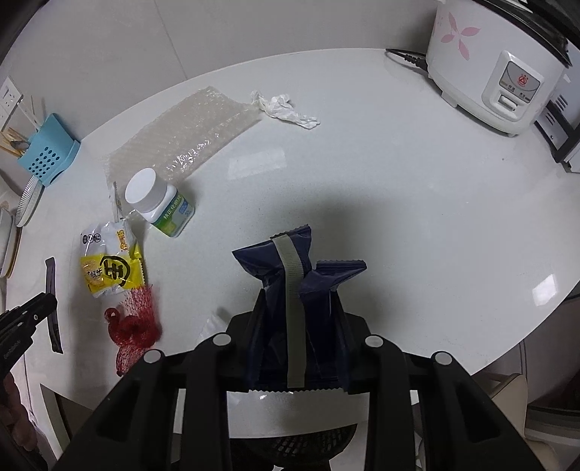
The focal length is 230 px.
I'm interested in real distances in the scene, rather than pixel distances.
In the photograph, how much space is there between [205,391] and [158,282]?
0.190 metres

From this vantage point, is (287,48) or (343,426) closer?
(343,426)

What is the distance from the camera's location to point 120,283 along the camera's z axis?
192 mm

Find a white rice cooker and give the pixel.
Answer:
(490, 65)

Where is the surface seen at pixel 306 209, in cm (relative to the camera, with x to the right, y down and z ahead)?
(1.5, -2.5, 21.6)

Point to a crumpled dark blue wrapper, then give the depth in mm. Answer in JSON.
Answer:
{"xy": [271, 258], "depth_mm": 106}

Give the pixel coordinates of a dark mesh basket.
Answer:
(307,443)

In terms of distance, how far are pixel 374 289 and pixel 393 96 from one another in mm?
280

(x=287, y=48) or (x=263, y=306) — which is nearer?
(x=263, y=306)

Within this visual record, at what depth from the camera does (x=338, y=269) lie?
0.103 m

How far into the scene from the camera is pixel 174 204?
195mm

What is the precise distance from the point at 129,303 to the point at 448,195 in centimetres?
34.6

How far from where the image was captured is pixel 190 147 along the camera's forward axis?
0.866 feet

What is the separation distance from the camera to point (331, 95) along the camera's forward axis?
281 mm

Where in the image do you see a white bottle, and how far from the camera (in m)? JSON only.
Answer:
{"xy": [158, 201], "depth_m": 0.178}

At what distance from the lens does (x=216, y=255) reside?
8.21 inches

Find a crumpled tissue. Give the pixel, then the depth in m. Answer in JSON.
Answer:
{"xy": [283, 109], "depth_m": 0.246}

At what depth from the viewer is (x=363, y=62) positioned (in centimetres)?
31.6

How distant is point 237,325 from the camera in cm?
8.6

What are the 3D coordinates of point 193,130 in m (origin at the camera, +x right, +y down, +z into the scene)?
(-0.134, -0.145, 0.278)

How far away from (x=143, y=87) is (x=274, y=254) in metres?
0.480
